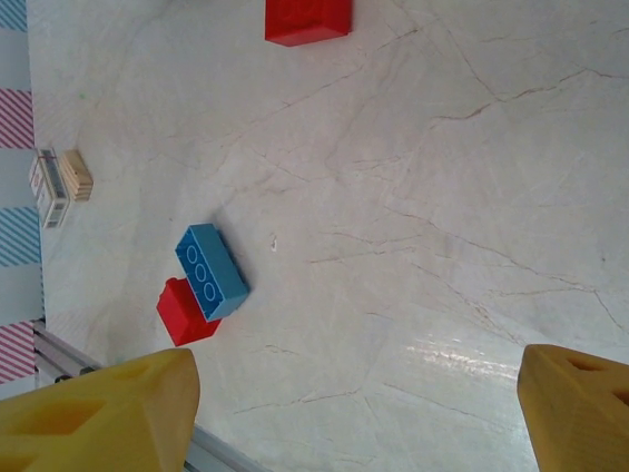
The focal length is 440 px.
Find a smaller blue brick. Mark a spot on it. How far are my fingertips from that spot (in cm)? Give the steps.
Where the fingertips would meet: pixel (356, 371), depth ≈ 9.3 cm
Smaller blue brick: pixel (219, 291), depth ≈ 30.4 cm
Forward = object depth − fingertip depth = 30.4 − 9.3 = 21.1 cm
Right of the fingertips ≈ -9.2 cm
Down from the fingertips ≈ 2.4 cm
Distance = √(forward² + right² + down²) = √(21.1² + (-9.2)² + 2.4²) = 23.1 cm
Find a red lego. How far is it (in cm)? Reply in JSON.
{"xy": [308, 3], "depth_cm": 23.1}
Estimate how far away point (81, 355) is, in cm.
54.2
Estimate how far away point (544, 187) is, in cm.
18.0
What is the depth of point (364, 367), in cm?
24.8
